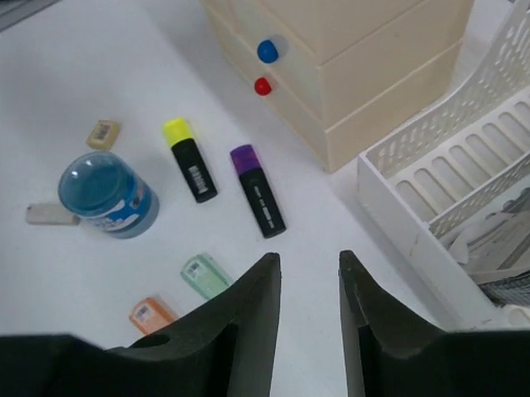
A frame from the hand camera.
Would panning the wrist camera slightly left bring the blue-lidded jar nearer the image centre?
yes
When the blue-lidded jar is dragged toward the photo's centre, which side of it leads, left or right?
right
